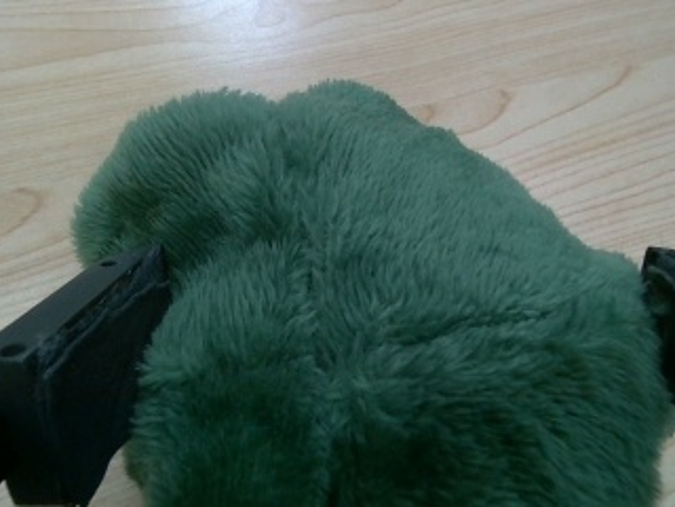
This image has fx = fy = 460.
[request] Along the viewing direction, how far away is the fluffy green plush toy at pixel 380,307?
A) 13.6 centimetres B) 3.7 centimetres C) 7.1 centimetres
[reply] C) 7.1 centimetres
[request] Along the viewing direction, how far away is the point at 368,288?
A) 7.2 centimetres B) 4.7 centimetres C) 11.2 centimetres D) 3.0 centimetres
[reply] A) 7.2 centimetres
[request] Along the viewing direction, how far away is the point at 313,351?
A) 7.1 centimetres B) 11.8 centimetres
[reply] A) 7.1 centimetres
[request] Along the viewing direction, how far away is the point at 89,77?
A) 4.1 centimetres B) 15.5 centimetres C) 30.3 centimetres D) 8.0 centimetres
[reply] B) 15.5 centimetres
